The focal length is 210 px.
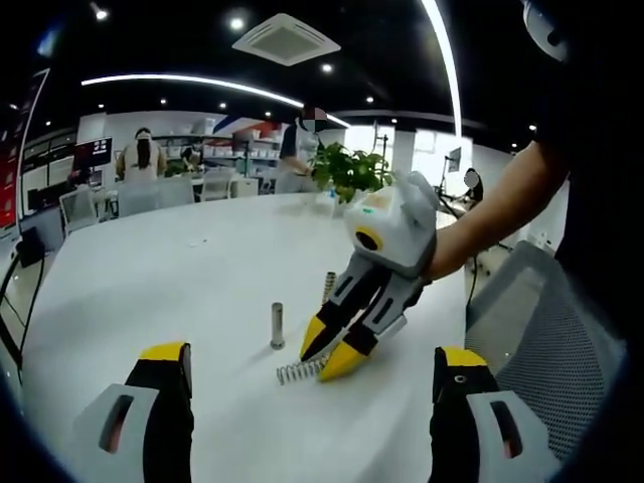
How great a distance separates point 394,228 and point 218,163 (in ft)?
17.706

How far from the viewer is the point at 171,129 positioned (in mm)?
3517

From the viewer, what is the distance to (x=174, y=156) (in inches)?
150.51

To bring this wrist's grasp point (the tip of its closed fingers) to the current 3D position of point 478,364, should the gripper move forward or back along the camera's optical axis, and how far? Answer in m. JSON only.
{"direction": "back", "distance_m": 0.046}

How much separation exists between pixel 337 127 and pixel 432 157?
273.3cm

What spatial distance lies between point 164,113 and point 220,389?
5.719 meters

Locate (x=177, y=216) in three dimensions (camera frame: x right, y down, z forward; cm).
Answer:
(-57.2, -13.7, 72.7)

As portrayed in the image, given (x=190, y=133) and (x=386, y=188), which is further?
(x=190, y=133)

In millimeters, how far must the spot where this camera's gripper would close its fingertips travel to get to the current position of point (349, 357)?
68

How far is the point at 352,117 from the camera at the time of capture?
16.213 ft

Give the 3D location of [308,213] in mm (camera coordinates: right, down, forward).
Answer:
(-40, -157, 905)

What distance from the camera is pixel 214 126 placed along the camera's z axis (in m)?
4.167

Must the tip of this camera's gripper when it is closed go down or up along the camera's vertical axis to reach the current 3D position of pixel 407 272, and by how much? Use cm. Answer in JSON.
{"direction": "up", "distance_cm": 4.0}

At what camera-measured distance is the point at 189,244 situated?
18.65 inches

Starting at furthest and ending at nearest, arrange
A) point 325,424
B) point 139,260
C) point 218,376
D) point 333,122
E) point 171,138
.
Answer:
point 333,122, point 171,138, point 139,260, point 218,376, point 325,424

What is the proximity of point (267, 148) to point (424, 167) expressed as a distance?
4053 millimetres

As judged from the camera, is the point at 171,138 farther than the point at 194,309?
Yes

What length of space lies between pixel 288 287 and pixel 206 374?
200mm

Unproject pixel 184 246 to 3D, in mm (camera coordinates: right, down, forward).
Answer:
(-330, -11, 456)

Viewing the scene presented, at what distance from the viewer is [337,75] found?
3.061 metres

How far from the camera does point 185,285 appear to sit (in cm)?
30.6

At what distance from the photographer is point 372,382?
0.180 meters

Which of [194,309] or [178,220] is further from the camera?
[178,220]

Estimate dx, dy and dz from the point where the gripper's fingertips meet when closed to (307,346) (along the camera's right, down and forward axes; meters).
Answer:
(-0.014, 0.038, 0.082)

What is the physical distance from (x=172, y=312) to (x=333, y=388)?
23.1cm

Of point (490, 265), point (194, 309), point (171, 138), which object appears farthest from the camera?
point (171, 138)

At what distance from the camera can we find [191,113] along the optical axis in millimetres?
3678
